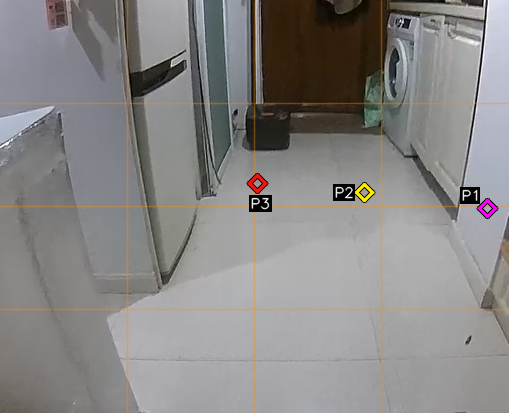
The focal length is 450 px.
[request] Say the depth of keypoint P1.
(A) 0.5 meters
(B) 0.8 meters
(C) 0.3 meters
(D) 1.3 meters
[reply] (D)
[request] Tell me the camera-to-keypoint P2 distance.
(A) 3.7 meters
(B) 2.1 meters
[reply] (B)
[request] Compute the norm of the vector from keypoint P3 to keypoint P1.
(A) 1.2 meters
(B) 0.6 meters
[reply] (A)
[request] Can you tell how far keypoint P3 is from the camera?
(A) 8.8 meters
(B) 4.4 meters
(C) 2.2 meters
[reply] (C)
